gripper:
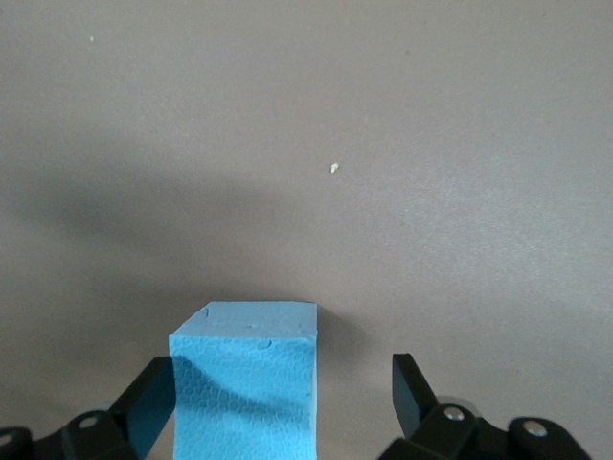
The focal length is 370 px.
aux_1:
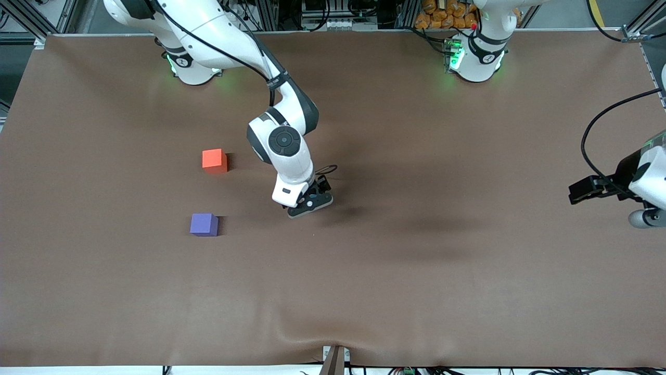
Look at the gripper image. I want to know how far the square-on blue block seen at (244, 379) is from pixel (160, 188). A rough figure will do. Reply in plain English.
Somewhere around 113mm.
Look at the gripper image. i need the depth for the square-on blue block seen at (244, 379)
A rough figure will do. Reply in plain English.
Its depth is about 145mm.
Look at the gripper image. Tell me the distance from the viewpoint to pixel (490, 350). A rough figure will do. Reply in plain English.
Depth: 203mm.
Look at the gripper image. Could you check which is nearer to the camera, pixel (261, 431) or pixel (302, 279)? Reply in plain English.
Looks like pixel (261, 431).
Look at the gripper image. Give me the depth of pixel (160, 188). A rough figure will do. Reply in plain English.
It's about 201mm away.
